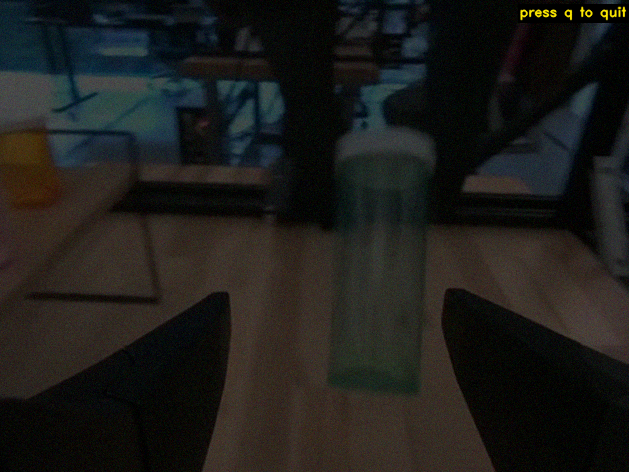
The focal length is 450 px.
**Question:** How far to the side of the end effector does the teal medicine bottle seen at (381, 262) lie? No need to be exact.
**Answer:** 1 centimetre right

